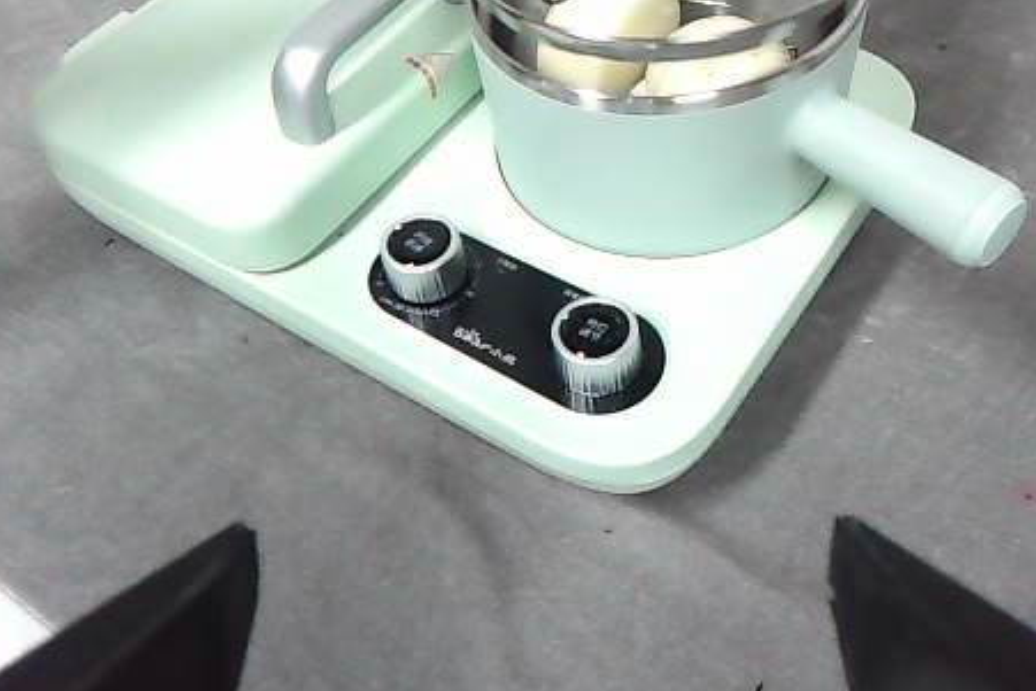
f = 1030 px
Operator: How far are the handle located at x=929, y=189 and the smooth cream-white block located at x=619, y=1 from each other, in millimeters?
Robot: 130
Operator: How much jaw opening does the handle located at x=929, y=189 require, in millimeters?
Robot: 28
Operator: The handle located at x=929, y=189 — real length, in millimeters?
Robot: 85
